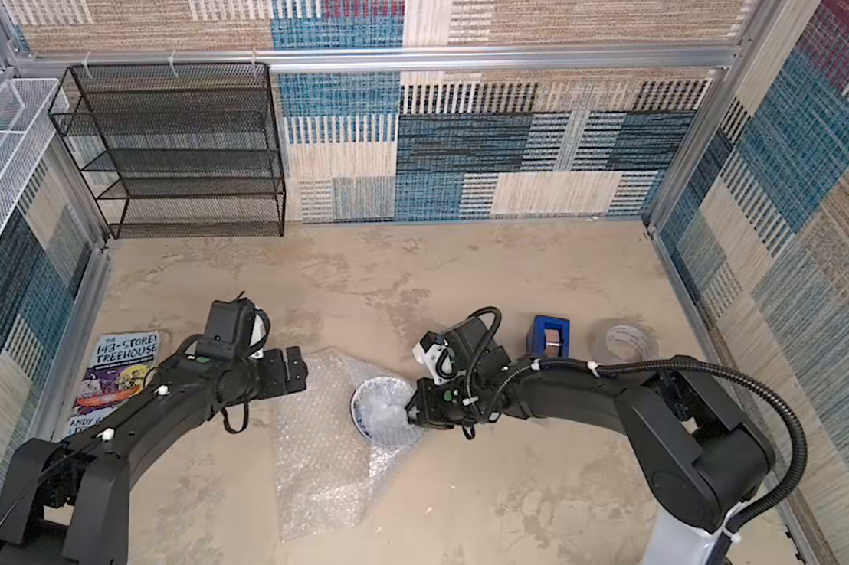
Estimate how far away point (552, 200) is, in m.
1.24
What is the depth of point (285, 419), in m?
0.95
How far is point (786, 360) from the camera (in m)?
0.91
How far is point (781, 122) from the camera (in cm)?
89.3
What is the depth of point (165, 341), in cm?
102.4
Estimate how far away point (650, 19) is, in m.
0.94
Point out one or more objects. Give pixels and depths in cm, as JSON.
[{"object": "black wire shelf rack", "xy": [164, 149], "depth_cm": 112.1}]
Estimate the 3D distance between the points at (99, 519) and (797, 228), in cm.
99.1
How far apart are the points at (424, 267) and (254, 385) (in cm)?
49.0
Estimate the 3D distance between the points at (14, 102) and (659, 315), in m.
1.19
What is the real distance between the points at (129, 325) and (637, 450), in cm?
89.8
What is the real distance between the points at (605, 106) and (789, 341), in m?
0.49
